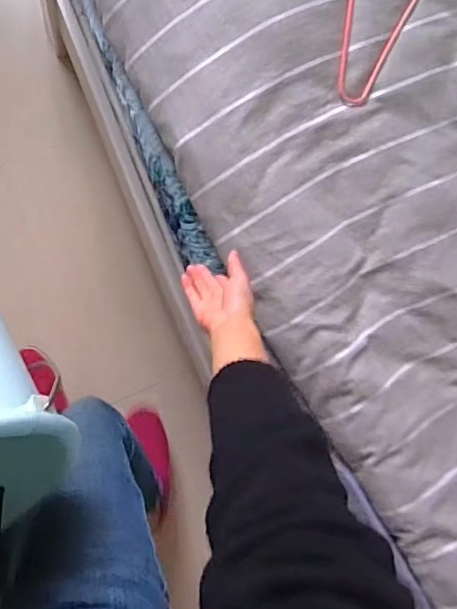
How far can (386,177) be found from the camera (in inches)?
28.24

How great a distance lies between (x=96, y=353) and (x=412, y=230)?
0.712 metres

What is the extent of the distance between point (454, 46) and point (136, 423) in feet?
3.038

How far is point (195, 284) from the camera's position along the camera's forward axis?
666 mm

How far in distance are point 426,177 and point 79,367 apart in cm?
79.4

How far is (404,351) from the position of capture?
762 mm

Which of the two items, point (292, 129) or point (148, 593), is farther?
point (292, 129)

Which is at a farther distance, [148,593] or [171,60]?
[171,60]

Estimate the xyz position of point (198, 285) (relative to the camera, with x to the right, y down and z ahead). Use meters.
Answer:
(-0.041, -0.027, 0.670)

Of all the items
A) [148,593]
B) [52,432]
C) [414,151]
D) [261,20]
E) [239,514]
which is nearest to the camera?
[239,514]

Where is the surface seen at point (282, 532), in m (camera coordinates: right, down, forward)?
(0.027, 0.124, 0.313)

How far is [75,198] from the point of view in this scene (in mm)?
1149

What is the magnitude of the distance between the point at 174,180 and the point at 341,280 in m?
0.274

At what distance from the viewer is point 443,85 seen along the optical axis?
730mm

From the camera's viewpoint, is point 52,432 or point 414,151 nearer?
point 52,432

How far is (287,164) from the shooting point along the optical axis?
2.271ft

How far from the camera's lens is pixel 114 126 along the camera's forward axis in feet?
2.880

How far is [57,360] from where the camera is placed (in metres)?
1.147

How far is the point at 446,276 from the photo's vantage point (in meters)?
0.742

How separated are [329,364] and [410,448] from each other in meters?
0.160

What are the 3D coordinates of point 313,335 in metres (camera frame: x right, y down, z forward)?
(0.110, 0.037, 0.726)

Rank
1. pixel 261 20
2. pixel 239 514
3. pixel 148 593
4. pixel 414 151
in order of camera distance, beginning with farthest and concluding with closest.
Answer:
pixel 414 151 → pixel 261 20 → pixel 148 593 → pixel 239 514

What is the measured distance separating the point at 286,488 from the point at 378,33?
0.610 meters
